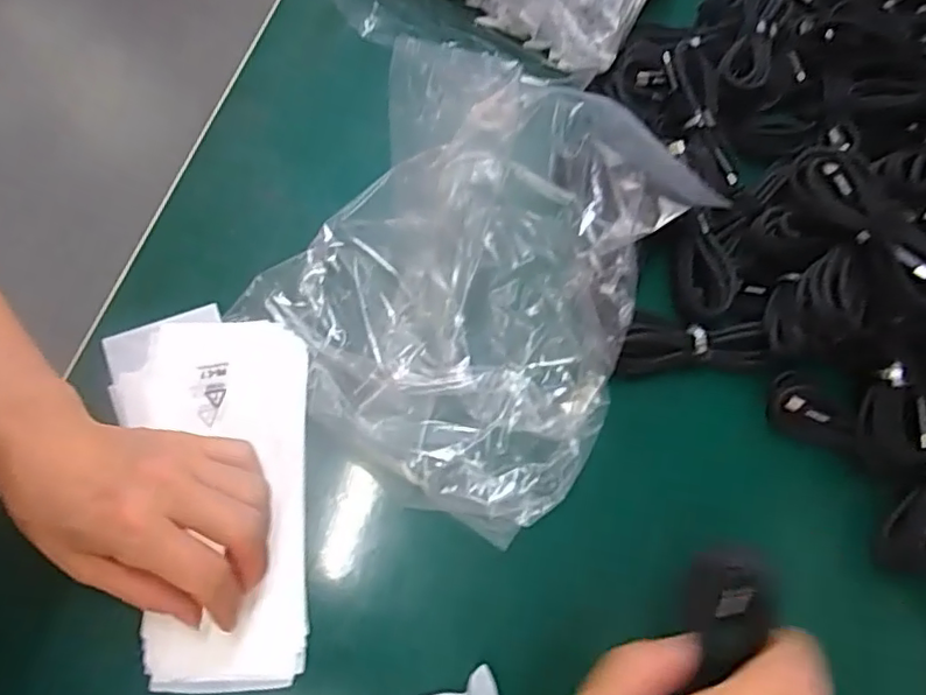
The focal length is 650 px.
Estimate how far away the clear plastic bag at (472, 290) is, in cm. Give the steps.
Edges: (601, 95), (370, 468)
True span ≈ 23.2 cm
Apparent span = √((601 − 370)² + (468 − 95)²) = 439 px
Distance = focal length × true span / apparent span = 650 × 23.2 / 439 = 34.4 cm
